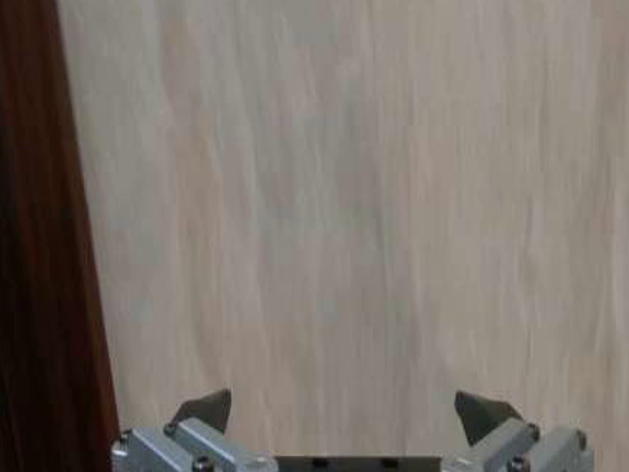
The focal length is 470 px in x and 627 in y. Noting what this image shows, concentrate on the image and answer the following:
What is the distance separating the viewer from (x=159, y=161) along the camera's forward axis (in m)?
0.354

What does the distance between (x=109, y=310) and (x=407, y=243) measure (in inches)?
9.26

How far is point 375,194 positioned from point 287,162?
0.067 meters

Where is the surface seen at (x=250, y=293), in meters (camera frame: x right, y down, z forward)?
(-0.049, 0.033, 0.361)

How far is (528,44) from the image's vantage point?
0.322 meters

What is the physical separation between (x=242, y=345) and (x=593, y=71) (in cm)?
29.2

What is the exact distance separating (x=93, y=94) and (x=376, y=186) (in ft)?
0.705

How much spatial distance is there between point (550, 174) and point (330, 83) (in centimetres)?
16.3

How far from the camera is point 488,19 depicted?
322 mm

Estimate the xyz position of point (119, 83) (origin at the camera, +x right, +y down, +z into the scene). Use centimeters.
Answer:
(-14.4, -8.4, 34.8)

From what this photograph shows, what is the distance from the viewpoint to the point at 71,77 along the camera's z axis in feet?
1.145

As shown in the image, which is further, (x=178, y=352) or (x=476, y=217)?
(x=178, y=352)

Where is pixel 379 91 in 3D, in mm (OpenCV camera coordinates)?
(46, -77, 335)

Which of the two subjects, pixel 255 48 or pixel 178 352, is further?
pixel 178 352

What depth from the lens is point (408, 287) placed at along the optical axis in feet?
1.153

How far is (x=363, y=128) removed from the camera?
13.37 inches

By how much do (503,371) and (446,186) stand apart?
0.116 meters

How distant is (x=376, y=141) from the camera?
0.340 m

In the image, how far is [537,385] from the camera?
0.353 metres

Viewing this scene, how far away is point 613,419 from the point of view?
35.2 centimetres

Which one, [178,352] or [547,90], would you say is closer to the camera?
[547,90]
